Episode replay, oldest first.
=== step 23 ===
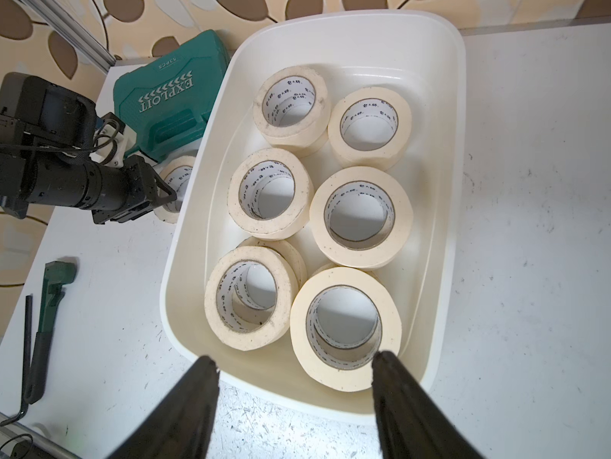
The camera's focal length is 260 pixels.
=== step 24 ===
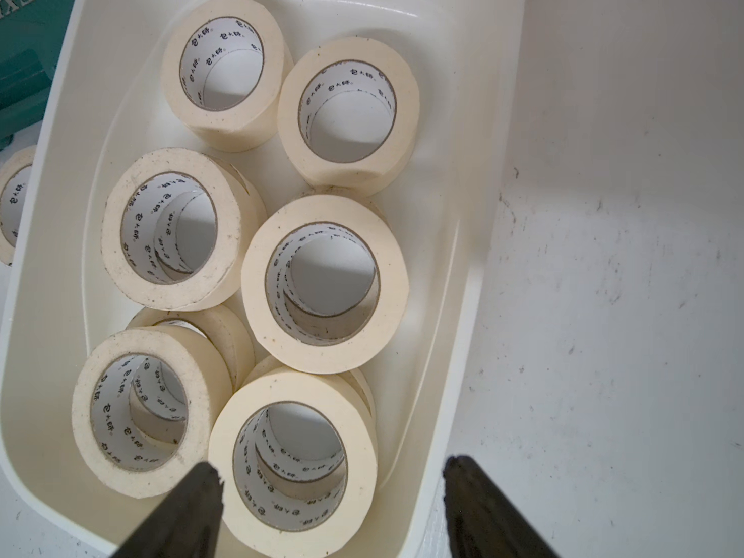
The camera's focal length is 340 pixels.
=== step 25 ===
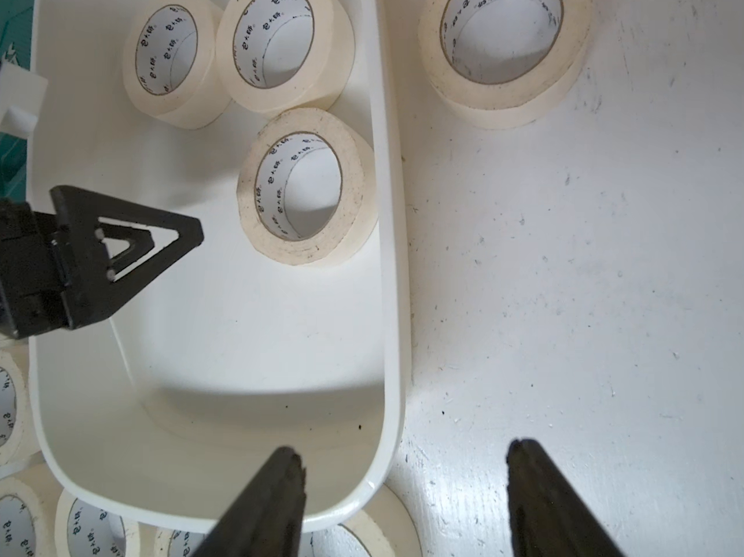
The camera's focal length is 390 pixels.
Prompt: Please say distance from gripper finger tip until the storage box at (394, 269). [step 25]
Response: 12.8 cm

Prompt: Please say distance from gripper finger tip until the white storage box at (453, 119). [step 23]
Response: 31.9 cm

